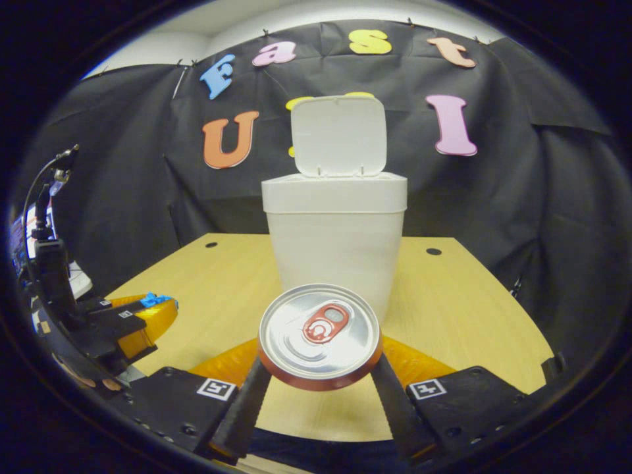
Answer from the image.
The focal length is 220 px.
[INFO] closest between the spot at (459,306) and the red pop can near (318,334): The red pop can near (318,334).
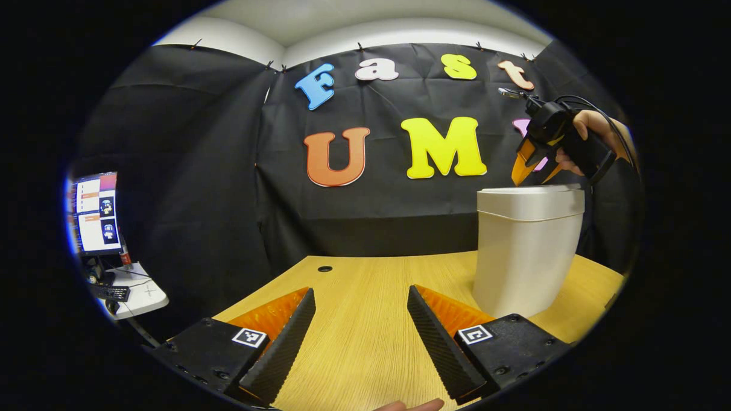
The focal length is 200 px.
[INFO] closest between the wooden desk near (365,326) and the white garbage bin near (525,248): The white garbage bin.
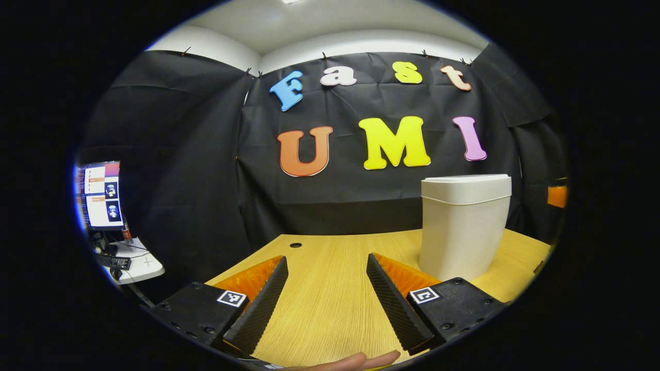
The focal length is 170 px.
[INFO] closest between the desk near (330,308) and the spot at (273,87): The desk near (330,308).
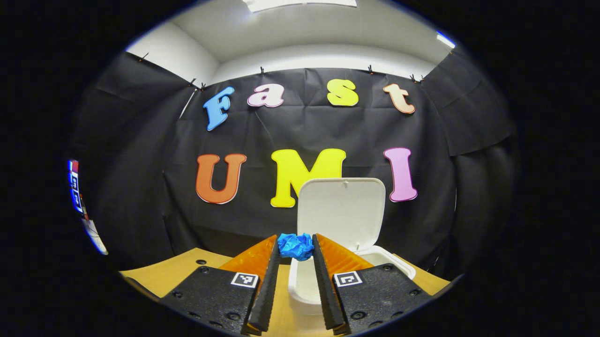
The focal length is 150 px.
[INFO] closest between the blue crumpled paper near (296,246) and the spot at (372,254): The blue crumpled paper near (296,246).
